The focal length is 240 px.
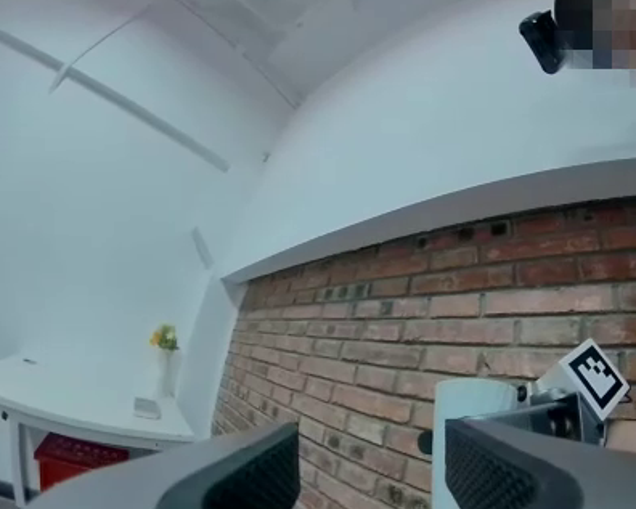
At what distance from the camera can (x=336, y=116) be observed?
41.82 inches

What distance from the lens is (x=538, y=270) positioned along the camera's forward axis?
328 mm

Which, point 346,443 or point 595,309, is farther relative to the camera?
point 346,443

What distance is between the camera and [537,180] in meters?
0.306

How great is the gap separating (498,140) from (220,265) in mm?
1209

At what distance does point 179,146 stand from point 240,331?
3.201 feet

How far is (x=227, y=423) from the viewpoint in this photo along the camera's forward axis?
85.6 cm

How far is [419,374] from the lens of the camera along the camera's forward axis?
0.404m

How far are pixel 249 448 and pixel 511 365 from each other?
1.402 ft

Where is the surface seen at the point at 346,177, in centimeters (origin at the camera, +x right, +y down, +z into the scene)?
(7.6, -22.6, 71.4)

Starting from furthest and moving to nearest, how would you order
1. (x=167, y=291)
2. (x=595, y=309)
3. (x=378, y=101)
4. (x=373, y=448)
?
(x=167, y=291) → (x=378, y=101) → (x=373, y=448) → (x=595, y=309)

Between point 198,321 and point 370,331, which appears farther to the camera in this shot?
point 198,321

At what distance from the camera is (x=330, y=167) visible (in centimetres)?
82.4

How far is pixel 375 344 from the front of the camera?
521 mm

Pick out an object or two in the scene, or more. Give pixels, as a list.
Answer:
- cup [450,407]

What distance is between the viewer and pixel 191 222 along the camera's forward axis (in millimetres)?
1189

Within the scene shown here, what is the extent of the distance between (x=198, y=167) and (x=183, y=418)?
1166mm

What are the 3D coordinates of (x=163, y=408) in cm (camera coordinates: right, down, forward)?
(-69.2, 60.0, 84.4)
